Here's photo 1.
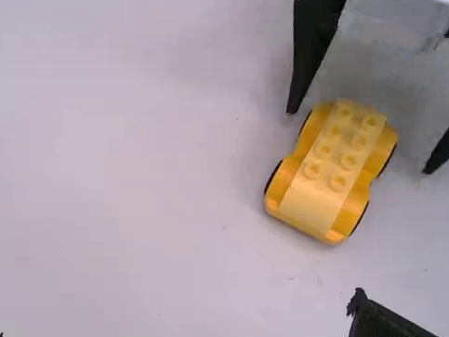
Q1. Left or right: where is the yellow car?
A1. right

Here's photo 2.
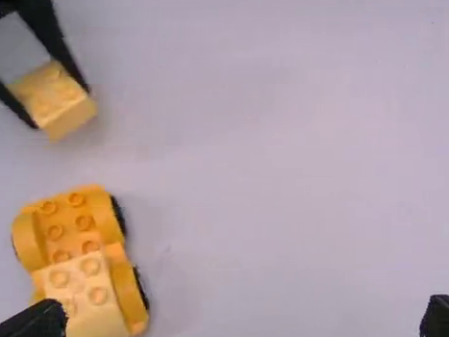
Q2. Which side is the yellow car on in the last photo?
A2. left

